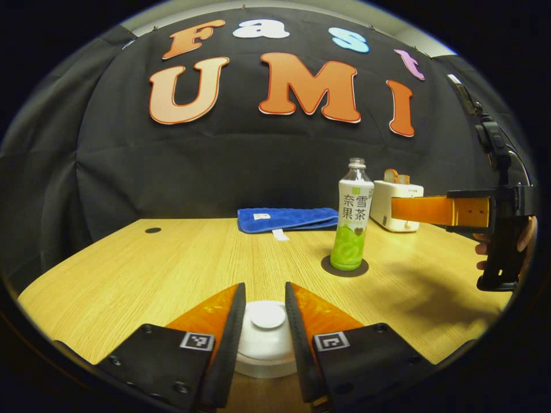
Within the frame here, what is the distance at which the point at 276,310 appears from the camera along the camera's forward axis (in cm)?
11.0

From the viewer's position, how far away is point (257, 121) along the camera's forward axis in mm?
553

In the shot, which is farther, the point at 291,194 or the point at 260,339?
the point at 291,194

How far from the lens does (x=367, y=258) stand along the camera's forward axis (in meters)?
0.34

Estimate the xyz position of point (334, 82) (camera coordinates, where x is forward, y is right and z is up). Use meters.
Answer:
(0.492, 0.223, 0.503)

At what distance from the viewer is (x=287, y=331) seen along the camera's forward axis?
0.297 feet

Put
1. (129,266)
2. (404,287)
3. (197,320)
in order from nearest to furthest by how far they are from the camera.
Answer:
1. (197,320)
2. (404,287)
3. (129,266)

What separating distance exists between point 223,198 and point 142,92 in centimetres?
60.5

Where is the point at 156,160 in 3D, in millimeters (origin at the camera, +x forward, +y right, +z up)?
(538, -422, 192)

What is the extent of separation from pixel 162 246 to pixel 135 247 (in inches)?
3.06

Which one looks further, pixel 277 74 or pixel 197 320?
pixel 277 74

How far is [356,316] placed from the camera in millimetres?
181

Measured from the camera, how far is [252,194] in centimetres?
64.2

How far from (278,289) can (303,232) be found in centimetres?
29.9

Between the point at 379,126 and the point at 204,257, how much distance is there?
731mm

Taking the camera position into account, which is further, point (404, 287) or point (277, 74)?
point (277, 74)

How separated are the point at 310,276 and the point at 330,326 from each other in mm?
231

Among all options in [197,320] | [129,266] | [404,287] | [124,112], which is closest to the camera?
[197,320]

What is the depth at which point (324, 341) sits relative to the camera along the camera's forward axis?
6.1 centimetres

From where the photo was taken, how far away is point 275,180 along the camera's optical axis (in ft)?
2.07

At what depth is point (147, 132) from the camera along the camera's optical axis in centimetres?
49.3

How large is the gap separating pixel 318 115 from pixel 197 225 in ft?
1.97

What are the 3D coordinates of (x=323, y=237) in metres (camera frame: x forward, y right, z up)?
(0.492, 0.134, -0.096)
